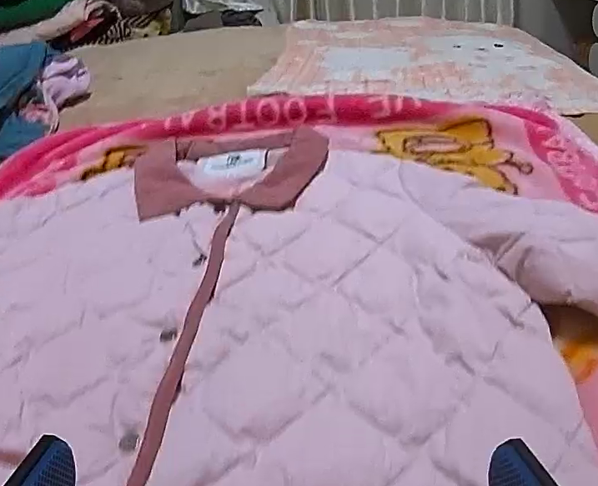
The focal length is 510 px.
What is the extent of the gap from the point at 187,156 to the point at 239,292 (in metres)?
0.316

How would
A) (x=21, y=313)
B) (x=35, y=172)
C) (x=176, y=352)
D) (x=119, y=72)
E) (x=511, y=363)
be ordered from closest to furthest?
(x=511, y=363), (x=176, y=352), (x=21, y=313), (x=35, y=172), (x=119, y=72)

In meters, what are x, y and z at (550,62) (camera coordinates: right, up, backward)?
(0.624, 0.464, -1.116)

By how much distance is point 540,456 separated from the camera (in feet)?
0.800

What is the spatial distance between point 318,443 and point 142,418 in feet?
0.369

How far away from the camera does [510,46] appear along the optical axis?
1.266 metres

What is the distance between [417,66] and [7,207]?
0.882 metres

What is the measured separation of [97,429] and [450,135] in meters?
0.596

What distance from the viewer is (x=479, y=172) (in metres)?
0.602

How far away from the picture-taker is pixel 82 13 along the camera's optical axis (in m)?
1.863

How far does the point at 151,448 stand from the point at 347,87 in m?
0.814

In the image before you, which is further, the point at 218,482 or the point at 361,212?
the point at 361,212

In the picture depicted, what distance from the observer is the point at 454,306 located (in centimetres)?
36.0

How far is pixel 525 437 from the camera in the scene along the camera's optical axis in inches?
10.15

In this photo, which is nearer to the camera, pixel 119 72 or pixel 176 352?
pixel 176 352

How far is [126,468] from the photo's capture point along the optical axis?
0.262 meters

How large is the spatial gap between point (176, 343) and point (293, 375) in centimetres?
9.4

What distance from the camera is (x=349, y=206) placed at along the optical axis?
0.502 meters

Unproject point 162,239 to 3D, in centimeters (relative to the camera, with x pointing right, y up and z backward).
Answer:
(-13.3, 0.5, -49.1)

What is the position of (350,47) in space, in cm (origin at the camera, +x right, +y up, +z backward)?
(13.9, 52.6, -129.9)

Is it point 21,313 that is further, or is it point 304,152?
point 304,152

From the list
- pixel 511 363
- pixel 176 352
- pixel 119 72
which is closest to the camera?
pixel 511 363

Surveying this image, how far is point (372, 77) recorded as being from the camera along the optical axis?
99.4cm
